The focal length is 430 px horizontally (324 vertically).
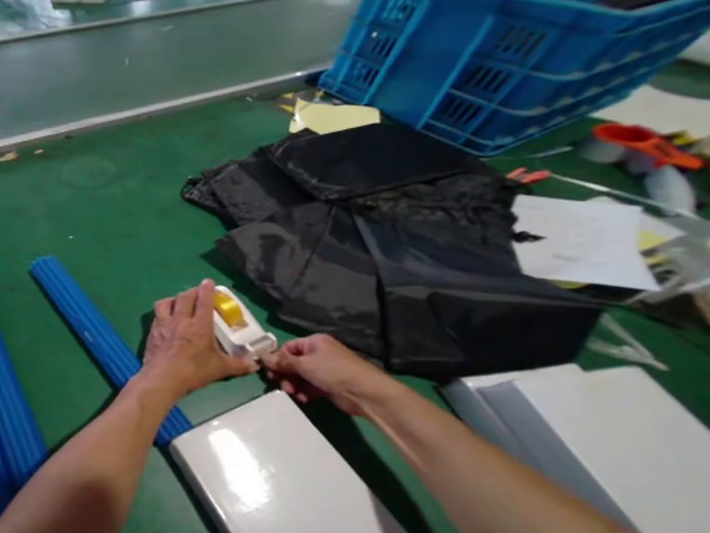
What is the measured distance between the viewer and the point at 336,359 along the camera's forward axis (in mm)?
466

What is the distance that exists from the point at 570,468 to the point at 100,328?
43.3 centimetres

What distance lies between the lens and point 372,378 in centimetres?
44.4

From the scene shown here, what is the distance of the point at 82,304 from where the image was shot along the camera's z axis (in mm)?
446

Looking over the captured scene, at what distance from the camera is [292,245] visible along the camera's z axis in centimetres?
58.2

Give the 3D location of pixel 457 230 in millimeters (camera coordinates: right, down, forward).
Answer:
(129, -72, 752)

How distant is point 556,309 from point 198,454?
523 millimetres

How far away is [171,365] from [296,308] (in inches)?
7.47

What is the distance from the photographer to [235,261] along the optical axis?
0.560 meters

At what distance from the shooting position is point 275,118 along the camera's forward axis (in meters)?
0.894

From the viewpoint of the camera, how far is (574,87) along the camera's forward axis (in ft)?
2.956

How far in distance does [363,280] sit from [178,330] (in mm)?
245

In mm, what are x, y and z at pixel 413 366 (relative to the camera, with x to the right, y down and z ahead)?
(52, 142, 581)

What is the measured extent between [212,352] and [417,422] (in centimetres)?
17.6

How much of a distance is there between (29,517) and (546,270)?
708 millimetres

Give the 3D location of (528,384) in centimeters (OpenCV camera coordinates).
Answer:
(13.4, 13.5, 52.7)

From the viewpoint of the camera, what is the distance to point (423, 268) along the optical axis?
607 millimetres

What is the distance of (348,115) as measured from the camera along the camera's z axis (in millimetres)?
960
